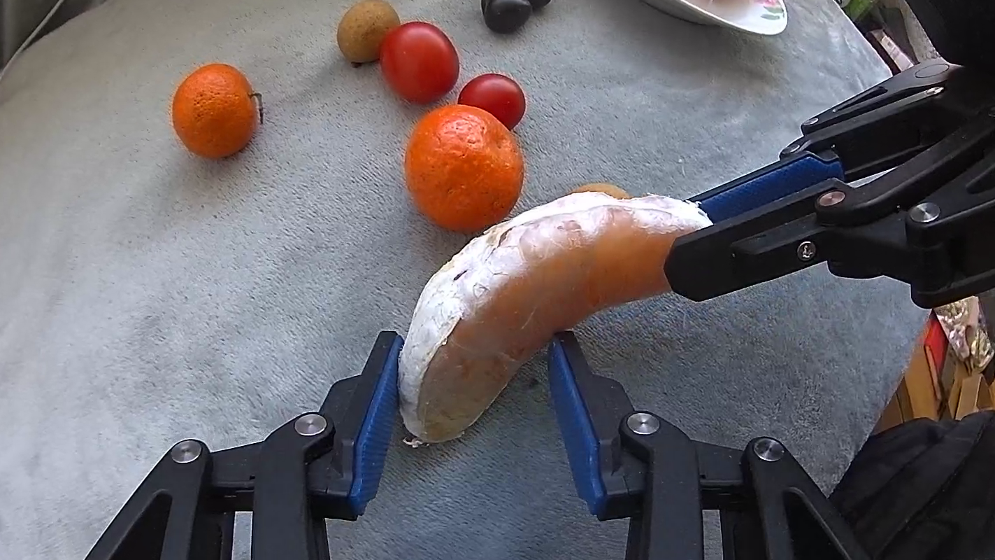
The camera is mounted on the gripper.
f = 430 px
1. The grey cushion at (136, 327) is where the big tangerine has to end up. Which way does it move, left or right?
Left
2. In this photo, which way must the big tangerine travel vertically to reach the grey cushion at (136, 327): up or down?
Down
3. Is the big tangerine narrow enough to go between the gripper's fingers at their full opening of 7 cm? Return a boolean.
True
